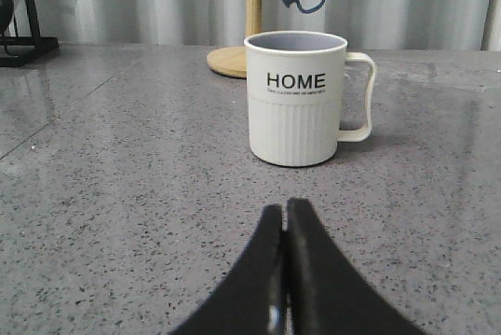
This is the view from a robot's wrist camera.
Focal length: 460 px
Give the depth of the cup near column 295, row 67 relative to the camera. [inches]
13.4
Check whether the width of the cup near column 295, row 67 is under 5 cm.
No
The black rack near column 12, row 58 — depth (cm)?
62.1
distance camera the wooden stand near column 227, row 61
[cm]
63.3
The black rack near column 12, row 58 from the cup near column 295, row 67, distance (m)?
0.466
